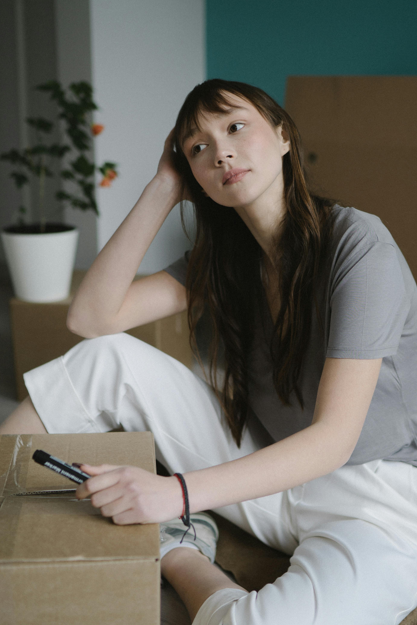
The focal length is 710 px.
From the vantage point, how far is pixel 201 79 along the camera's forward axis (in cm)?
275

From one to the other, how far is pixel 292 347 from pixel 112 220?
66.6 inches

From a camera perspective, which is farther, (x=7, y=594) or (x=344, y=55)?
(x=344, y=55)

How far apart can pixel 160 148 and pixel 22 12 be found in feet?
3.33

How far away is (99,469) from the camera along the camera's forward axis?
0.74 m

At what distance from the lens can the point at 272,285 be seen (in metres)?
1.11

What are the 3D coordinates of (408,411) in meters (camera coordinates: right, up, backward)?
(0.29, -0.15, -1.02)

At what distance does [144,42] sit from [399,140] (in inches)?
48.8

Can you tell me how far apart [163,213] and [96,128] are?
1049 mm

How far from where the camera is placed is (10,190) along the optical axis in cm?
351

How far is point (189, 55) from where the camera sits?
8.89 ft

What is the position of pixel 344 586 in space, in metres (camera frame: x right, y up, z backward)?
(0.17, -0.34, -0.87)

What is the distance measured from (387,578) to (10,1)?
311 cm

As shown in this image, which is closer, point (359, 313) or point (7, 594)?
point (7, 594)

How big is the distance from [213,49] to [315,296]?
196 centimetres

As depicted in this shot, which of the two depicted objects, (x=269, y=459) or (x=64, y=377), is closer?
(x=269, y=459)

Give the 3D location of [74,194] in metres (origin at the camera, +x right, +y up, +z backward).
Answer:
(-0.50, 0.44, -2.67)

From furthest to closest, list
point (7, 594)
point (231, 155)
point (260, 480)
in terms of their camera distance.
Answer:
1. point (231, 155)
2. point (260, 480)
3. point (7, 594)

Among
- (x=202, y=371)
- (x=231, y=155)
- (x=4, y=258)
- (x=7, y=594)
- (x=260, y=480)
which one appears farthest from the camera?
(x=4, y=258)

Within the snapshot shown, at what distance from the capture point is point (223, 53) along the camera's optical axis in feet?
8.72

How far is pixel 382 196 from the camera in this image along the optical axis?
71.0 inches

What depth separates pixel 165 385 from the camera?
1107mm

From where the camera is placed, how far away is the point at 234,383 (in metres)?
1.13
